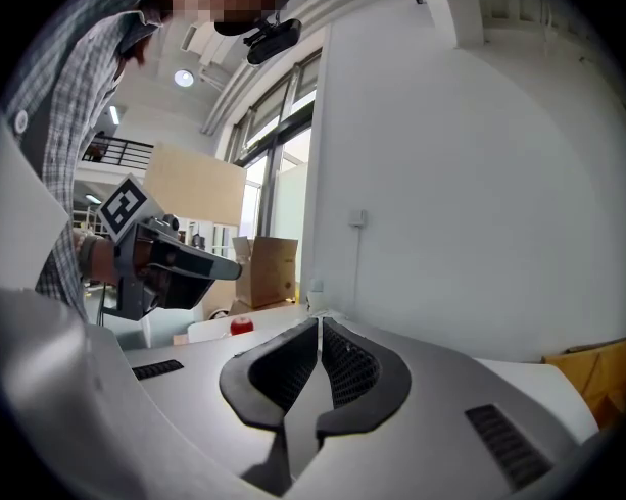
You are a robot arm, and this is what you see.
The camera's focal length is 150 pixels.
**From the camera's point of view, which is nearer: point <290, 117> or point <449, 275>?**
point <449, 275>

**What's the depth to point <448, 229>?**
46.3 centimetres

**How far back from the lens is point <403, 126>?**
54.8 centimetres

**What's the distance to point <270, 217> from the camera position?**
176.5 centimetres

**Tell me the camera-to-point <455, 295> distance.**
43.4 centimetres

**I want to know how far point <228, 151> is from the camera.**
339.9 centimetres

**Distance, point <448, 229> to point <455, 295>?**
25.2 centimetres

